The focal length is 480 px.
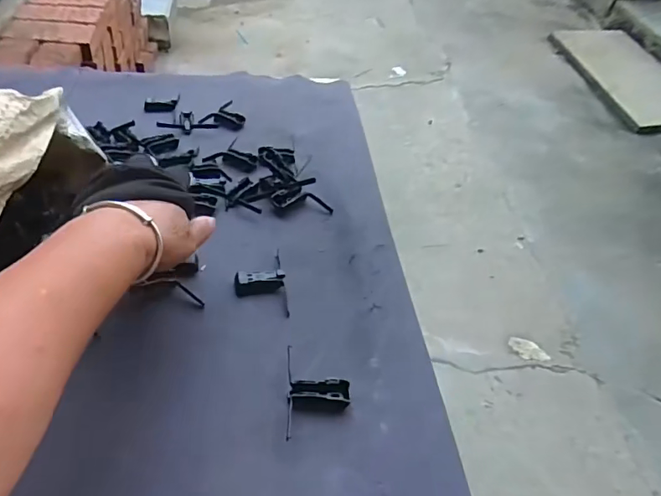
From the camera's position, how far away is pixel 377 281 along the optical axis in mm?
479

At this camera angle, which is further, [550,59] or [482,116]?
[550,59]

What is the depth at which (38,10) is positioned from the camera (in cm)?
123.1

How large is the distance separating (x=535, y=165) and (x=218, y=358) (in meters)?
1.42

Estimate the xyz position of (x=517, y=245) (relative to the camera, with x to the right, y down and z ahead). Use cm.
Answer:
(46.2, 0.5, 133.6)

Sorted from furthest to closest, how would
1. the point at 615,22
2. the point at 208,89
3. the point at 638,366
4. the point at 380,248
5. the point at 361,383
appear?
the point at 615,22, the point at 638,366, the point at 208,89, the point at 380,248, the point at 361,383

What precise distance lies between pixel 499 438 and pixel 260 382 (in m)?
0.69

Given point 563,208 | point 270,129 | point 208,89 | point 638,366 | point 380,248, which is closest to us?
point 380,248

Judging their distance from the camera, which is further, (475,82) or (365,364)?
(475,82)

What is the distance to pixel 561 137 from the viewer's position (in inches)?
67.33

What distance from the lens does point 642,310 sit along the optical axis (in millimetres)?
1248

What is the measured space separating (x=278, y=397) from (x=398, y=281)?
18.2cm

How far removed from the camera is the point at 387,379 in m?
0.40

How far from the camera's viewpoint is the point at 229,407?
36.2 centimetres

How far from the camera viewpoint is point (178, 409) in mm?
352

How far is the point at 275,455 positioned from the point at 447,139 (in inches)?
56.72

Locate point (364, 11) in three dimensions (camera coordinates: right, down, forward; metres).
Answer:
(0.122, -1.054, 2.368)

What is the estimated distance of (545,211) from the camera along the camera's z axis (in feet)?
4.54

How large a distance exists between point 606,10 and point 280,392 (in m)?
2.69

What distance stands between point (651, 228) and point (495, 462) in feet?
2.83

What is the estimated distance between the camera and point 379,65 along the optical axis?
1962 mm

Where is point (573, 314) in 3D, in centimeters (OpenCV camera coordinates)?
(53.2, 15.9, 117.8)
